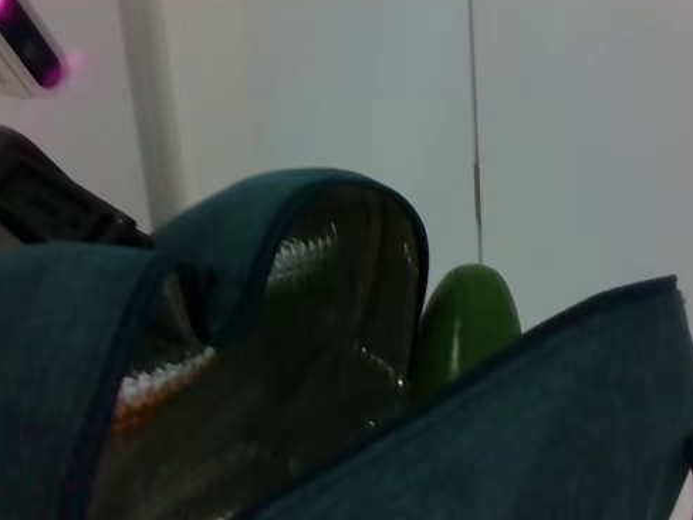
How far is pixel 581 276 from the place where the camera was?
517 millimetres

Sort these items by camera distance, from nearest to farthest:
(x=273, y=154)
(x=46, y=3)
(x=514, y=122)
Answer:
1. (x=514, y=122)
2. (x=273, y=154)
3. (x=46, y=3)

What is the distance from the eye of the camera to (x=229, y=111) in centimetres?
97.7

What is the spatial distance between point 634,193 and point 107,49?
3.062 feet

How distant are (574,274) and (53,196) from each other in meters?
0.303

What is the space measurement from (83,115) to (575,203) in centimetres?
90.6

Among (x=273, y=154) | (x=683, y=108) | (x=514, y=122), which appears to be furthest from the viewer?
(x=273, y=154)

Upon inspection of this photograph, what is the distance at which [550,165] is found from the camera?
519mm

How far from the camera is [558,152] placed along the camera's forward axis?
50.9 cm

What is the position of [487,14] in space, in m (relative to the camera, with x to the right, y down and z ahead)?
(0.089, -0.154, 0.539)

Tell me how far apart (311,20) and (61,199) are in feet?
1.355

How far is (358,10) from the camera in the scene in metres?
0.673

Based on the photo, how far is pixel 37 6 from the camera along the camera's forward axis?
118.7cm

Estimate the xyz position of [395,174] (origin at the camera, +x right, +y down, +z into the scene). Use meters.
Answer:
(0.039, -0.068, 0.678)

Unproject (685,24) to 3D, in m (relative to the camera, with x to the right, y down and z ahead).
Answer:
(0.164, -0.114, 0.413)

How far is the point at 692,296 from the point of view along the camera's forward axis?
17.61 inches

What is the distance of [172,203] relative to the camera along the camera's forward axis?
1.289 metres

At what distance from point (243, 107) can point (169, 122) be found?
29.5 centimetres

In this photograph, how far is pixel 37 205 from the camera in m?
0.380

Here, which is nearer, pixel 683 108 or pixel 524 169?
pixel 683 108

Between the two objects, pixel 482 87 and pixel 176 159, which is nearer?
pixel 482 87

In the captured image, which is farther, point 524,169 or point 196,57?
point 196,57

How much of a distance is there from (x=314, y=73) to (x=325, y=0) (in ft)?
0.225
